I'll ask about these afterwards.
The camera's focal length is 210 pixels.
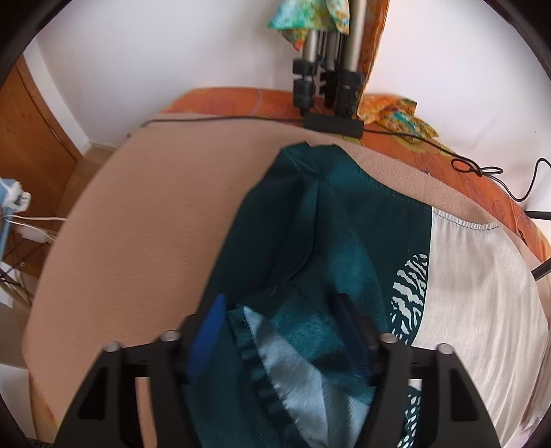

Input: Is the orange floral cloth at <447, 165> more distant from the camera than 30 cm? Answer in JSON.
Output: {"estimate": false}
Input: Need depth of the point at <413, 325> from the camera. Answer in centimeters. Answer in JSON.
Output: {"estimate_cm": 12.0}
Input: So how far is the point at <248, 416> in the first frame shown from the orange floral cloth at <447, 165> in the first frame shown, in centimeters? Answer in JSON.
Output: {"estimate_cm": 31.8}
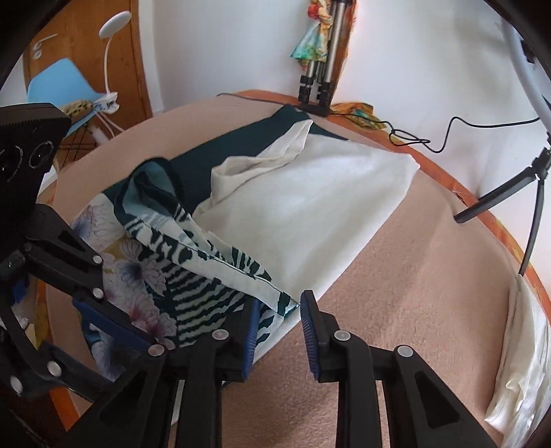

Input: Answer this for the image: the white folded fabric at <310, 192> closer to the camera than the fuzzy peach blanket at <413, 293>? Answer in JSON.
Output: {"estimate": false}
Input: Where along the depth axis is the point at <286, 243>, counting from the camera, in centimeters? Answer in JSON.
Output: {"estimate_cm": 17.0}
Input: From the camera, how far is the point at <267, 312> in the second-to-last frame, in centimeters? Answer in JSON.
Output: {"estimate_cm": 11.8}
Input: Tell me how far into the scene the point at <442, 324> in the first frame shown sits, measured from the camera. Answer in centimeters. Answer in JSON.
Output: {"estimate_cm": 11.3}
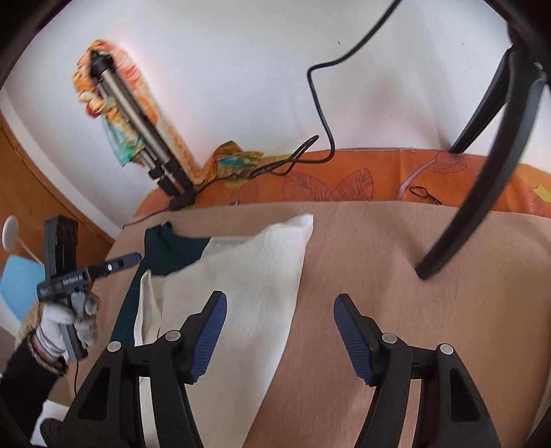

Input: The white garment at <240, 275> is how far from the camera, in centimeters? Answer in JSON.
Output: {"estimate_cm": 16.6}
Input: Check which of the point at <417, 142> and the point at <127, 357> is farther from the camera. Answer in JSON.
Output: {"estimate": "point at <417, 142>"}
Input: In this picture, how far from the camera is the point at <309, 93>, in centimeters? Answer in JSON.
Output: {"estimate_cm": 17.9}
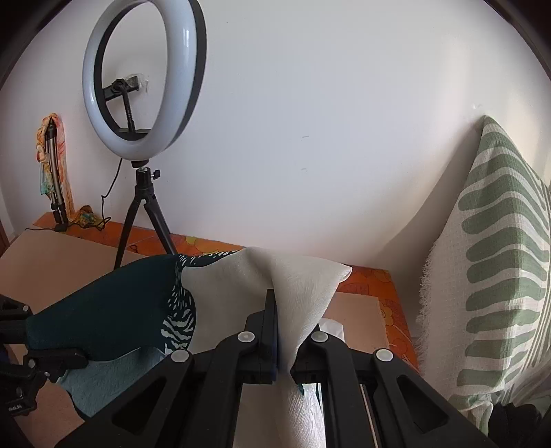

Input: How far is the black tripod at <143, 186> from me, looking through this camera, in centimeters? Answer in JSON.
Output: {"estimate_cm": 26.0}
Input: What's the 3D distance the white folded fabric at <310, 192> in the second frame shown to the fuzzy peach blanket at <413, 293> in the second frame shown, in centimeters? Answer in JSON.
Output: {"estimate_cm": 13.6}
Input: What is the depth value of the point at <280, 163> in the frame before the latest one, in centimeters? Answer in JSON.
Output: {"estimate_cm": 25.6}
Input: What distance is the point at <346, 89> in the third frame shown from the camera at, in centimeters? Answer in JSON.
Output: {"estimate_cm": 16.1}
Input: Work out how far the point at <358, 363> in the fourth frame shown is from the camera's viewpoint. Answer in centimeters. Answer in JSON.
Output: {"estimate_cm": 6.7}
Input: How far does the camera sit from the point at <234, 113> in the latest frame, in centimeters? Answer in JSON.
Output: {"estimate_cm": 28.2}
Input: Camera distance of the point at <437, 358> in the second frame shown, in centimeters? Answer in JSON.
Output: {"estimate_cm": 11.2}
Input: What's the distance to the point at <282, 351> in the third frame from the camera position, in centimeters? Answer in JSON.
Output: {"estimate_cm": 12.8}
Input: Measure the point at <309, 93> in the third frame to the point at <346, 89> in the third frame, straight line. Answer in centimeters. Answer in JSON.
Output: {"estimate_cm": 3.8}
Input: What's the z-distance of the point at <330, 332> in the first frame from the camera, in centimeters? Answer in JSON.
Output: {"estimate_cm": 11.1}
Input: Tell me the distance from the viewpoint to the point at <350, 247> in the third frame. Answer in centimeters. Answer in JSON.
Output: {"estimate_cm": 15.4}
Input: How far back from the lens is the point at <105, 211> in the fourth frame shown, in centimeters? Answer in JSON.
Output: {"estimate_cm": 41.6}
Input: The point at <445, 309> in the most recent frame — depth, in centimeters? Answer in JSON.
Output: {"estimate_cm": 27.4}
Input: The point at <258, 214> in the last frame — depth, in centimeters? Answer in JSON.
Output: {"estimate_cm": 38.7}
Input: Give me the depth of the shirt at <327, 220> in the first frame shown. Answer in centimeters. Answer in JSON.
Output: {"estimate_cm": 14.1}
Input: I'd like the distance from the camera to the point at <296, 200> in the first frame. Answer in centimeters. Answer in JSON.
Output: {"estimate_cm": 15.8}
